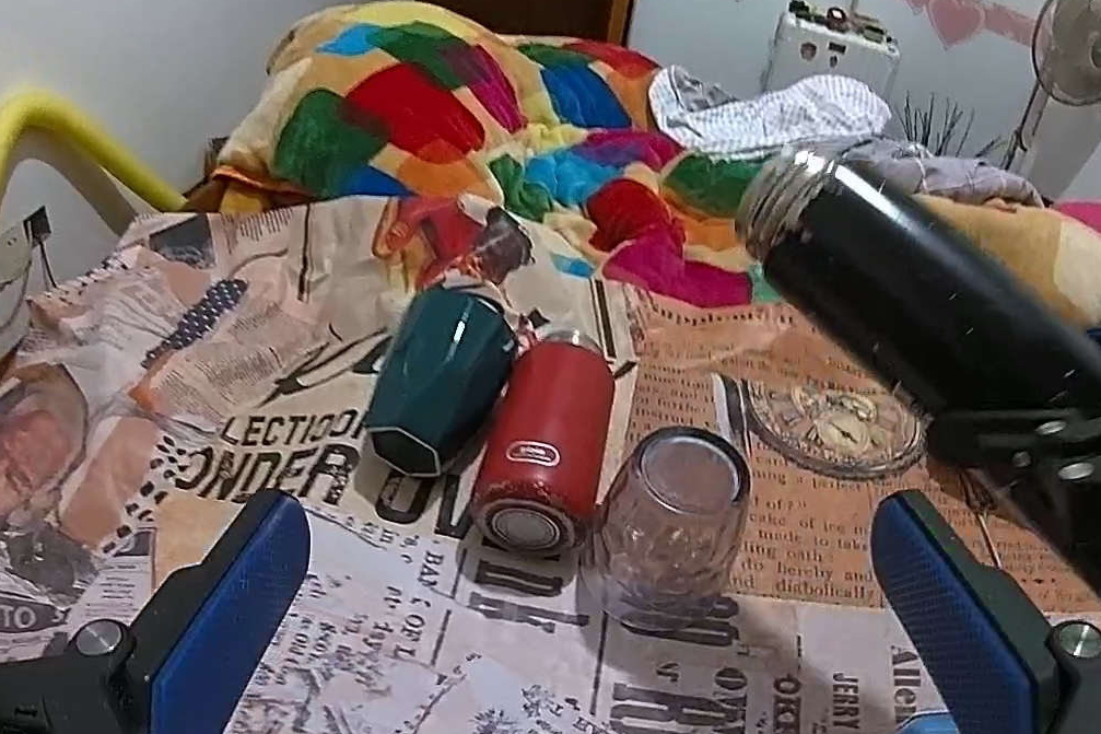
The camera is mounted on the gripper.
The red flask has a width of 0.057 m.
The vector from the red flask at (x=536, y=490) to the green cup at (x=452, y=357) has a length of 0.092 m.
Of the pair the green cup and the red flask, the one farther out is the green cup.
